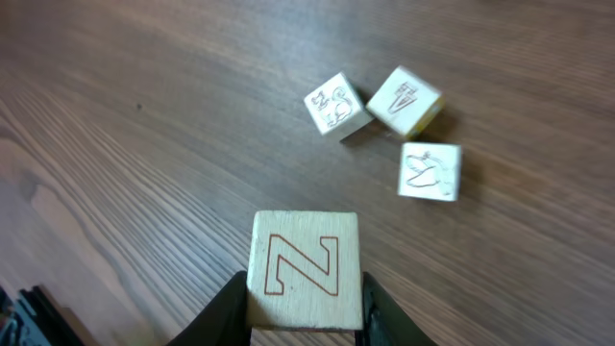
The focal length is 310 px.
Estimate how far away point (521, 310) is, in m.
0.17
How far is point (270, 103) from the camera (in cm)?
25.1
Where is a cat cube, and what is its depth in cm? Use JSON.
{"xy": [430, 168], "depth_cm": 17.0}
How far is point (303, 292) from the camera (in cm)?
8.2
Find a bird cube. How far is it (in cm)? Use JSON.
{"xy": [406, 102], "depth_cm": 17.6}
